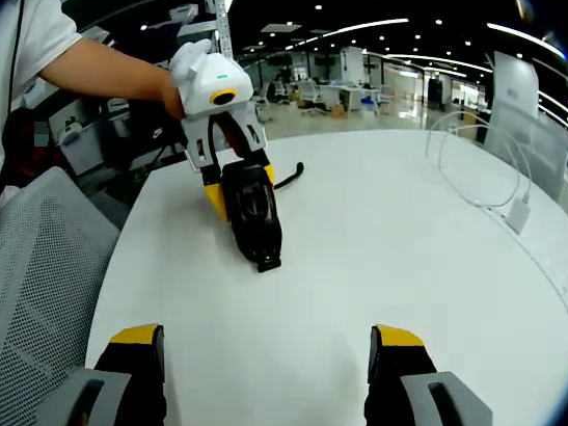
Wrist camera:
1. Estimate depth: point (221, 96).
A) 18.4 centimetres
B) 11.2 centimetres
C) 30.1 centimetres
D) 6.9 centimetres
A
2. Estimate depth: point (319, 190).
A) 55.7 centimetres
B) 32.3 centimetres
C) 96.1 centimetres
B
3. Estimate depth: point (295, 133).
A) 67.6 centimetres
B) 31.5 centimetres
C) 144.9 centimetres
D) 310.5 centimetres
D
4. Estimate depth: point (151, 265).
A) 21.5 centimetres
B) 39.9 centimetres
A
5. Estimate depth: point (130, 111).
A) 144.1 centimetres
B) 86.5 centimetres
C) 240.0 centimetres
B
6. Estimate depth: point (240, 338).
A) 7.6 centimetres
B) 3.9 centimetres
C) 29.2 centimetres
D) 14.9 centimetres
D
